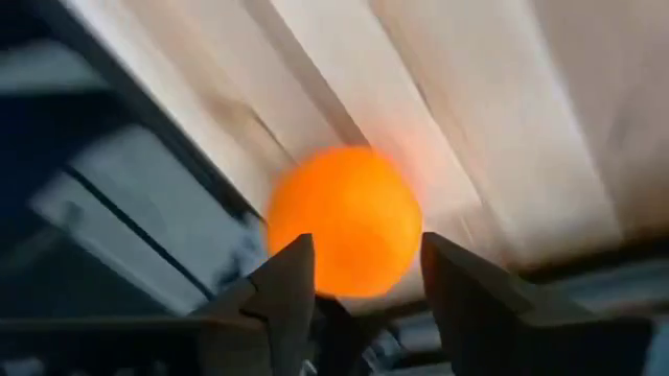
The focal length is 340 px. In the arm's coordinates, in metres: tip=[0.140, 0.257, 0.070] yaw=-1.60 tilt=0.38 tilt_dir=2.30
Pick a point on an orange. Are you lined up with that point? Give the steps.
Orange: pixel (342, 200)
Spot straight below the gripper: (406, 137)
Error right in the picture ~ -0.022 m
Error up in the picture ~ -0.015 m
Picture right, in the arm's axes = (cos(yaw), sin(yaw)) = (cos(-1.60), sin(-1.60)) = (-0.029, -1.000)
Picture up, in the arm's axes = (-sin(yaw), cos(yaw)) = (1.000, -0.029)
Move = error right * picture right + error up * picture up = -0.022 * (-0.029, -1.000) + (-0.015) * (1.000, -0.029) = (-0.014, 0.022) m
New position = tip + move = (0.140, 0.257) + (-0.014, 0.022) = (0.126, 0.279) m
Distance to move = sqrt((-0.014)**2 + 0.022**2) = 0.026 m
Lined up (within 0.02 m)? 0.026 >= 0.02, so no
